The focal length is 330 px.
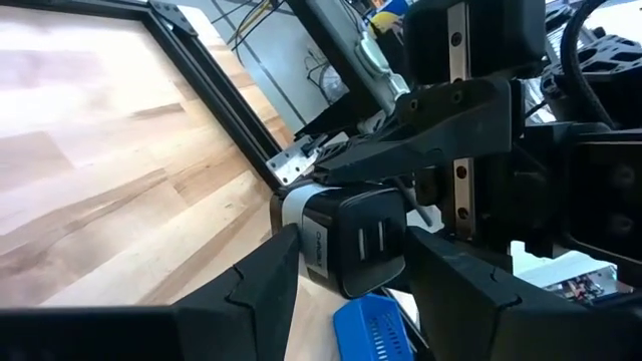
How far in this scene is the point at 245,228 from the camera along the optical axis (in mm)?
427

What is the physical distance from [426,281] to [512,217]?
0.266 ft

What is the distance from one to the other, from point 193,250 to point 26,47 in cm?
26.0

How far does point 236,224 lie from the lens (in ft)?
1.373

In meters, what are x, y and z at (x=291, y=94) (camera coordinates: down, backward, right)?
(-0.808, -2.957, -0.295)

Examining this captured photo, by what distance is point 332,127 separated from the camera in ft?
2.954

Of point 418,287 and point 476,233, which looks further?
point 476,233

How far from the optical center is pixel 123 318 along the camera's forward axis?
3.5 centimetres

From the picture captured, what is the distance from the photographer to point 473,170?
14.9cm

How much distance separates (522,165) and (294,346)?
1.130 ft

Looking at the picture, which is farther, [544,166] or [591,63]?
[591,63]

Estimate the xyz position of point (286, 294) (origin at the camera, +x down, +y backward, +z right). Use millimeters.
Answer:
(29, -84, -10)

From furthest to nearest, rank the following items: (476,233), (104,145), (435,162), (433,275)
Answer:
(104,145) → (476,233) → (435,162) → (433,275)

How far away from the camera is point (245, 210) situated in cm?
44.5

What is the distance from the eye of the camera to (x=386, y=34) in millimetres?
1019

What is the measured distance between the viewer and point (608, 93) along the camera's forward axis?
190 mm

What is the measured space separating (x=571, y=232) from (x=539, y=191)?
2.2 cm
